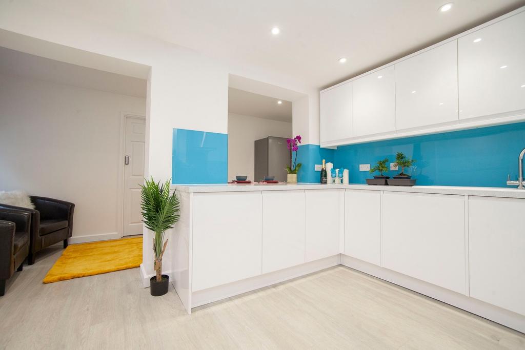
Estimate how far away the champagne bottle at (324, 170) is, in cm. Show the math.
Edges: (323, 159), (323, 184)
Real size ~ 35.9 cm
Size in the image = 184 - 159 = 25 px
Focal length ~ 230 px
Distance = focal length * real size / size in the image = 230 * 35.9 / 25 = 330.3 cm
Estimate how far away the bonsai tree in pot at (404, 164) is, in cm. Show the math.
Edges: (400, 151), (400, 177)
Real size ~ 28.0 cm
Size in the image = 177 - 151 = 26 px
Distance = focal length * real size / size in the image = 230 * 28.0 / 26 = 247.7 cm
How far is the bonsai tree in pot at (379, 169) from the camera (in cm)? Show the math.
Edges: (385, 157), (385, 178)
Real size ~ 23.8 cm
Size in the image = 178 - 157 = 21 px
Distance = focal length * real size / size in the image = 230 * 23.8 / 21 = 260.7 cm
